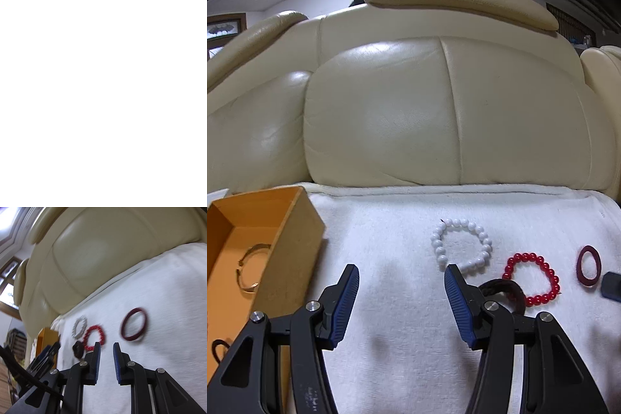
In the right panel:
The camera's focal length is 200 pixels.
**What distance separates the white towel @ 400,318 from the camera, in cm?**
13.7 cm

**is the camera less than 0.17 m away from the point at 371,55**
No

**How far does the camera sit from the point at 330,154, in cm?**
26.7 cm

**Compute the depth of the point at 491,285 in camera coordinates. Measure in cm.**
14.4 cm

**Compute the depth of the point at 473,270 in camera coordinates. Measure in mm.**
169 mm

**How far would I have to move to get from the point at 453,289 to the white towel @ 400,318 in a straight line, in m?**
0.068 m

